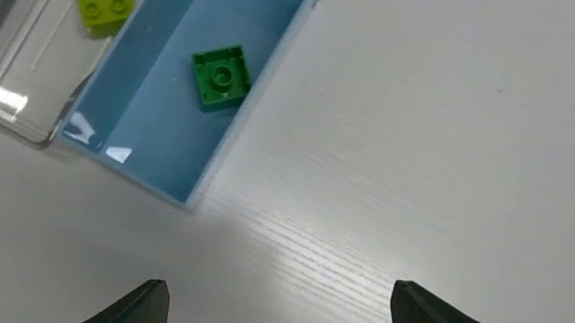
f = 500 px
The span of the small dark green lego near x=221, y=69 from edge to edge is 32 millimeters.
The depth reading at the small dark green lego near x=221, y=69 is 305 millimeters.
